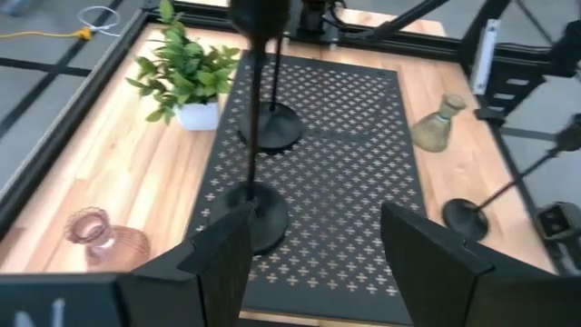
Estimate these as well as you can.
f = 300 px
Tell me how much farther the gripper must advance to line up with the black candle stick holder seen at (465,217). Answer: The black candle stick holder seen at (465,217) is 28.7 centimeters ahead.
Looking at the image, how far left or right of the fingertips is the black candle stick holder seen at (465,217)? Answer: About 24.5 centimeters right, I think.
